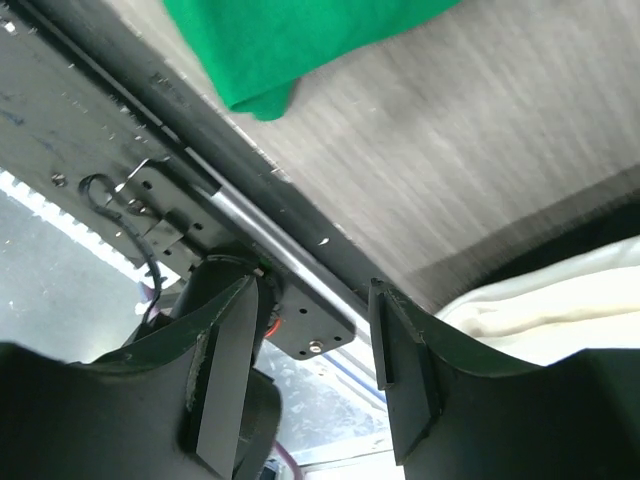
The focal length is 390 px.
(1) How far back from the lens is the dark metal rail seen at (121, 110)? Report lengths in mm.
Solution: 223 millimetres
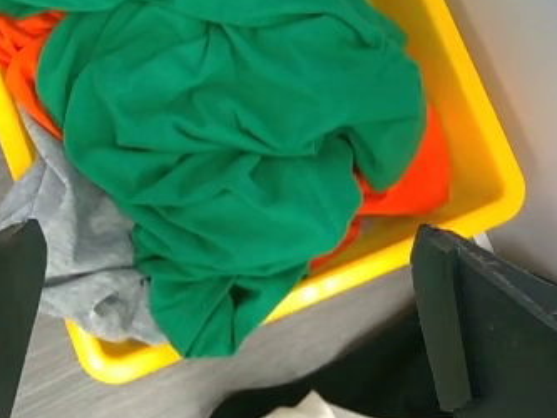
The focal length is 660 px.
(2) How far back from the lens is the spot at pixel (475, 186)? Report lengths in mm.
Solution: 371 millimetres
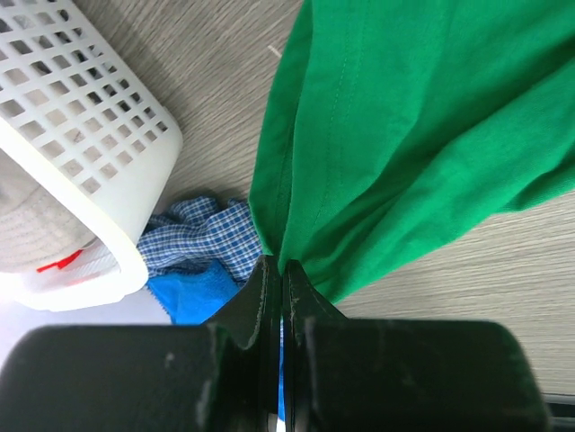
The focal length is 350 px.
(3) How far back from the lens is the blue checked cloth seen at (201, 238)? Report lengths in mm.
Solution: 247 millimetres
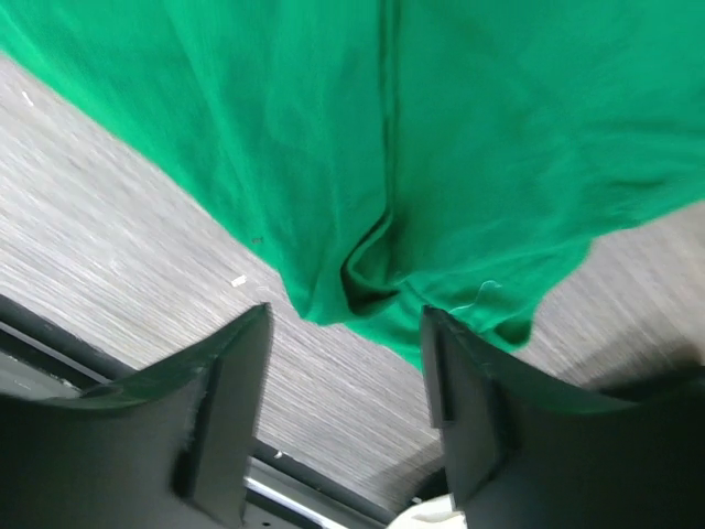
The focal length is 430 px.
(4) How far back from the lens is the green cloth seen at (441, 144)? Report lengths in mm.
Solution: 151 millimetres
